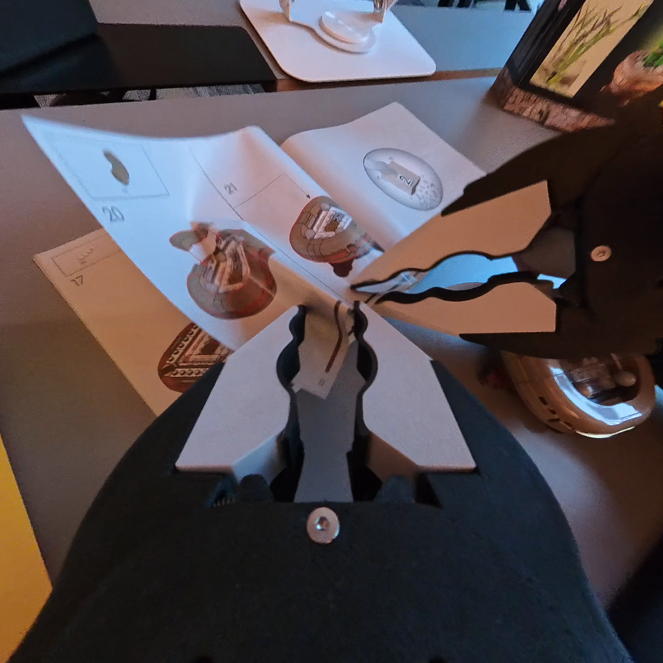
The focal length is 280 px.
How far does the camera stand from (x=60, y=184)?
0.663ft

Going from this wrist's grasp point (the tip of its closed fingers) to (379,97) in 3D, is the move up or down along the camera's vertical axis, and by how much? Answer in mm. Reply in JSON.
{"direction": "up", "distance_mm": 262}

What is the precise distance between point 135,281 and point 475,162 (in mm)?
366

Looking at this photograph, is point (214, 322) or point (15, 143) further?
point (15, 143)

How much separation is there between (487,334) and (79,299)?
24.1 centimetres

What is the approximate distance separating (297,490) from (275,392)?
4.32 inches

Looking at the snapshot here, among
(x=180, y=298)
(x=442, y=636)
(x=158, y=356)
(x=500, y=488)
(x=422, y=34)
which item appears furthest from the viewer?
(x=422, y=34)

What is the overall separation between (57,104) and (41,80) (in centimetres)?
2.1

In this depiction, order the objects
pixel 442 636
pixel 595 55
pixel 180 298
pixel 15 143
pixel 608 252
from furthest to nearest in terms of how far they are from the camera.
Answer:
1. pixel 595 55
2. pixel 15 143
3. pixel 180 298
4. pixel 608 252
5. pixel 442 636

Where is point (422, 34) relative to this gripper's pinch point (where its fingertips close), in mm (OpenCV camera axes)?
(135, -427, 260)

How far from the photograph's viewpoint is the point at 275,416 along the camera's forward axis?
75mm

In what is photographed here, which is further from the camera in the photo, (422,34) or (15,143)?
(422,34)

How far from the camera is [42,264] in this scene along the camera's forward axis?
178 mm

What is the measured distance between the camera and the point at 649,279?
104 mm

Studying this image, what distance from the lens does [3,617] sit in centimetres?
11.7

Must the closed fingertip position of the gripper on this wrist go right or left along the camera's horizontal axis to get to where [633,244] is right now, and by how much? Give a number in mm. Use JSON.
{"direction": "right", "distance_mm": 112}

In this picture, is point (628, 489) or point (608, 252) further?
point (628, 489)

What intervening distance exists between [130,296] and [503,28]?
0.734 metres

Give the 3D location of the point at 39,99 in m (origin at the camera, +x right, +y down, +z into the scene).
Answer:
(-0.242, -0.193, 0.231)

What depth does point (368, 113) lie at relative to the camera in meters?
0.313

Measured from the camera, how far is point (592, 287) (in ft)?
0.367

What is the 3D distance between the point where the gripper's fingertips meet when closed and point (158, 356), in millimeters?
113

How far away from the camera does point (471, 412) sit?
76 millimetres

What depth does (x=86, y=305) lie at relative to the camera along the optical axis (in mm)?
176

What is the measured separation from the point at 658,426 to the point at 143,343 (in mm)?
407

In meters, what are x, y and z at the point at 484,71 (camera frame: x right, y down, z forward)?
(0.228, -0.385, 0.413)

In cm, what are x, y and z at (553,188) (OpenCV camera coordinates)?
(8.8, -5.7, 11.1)
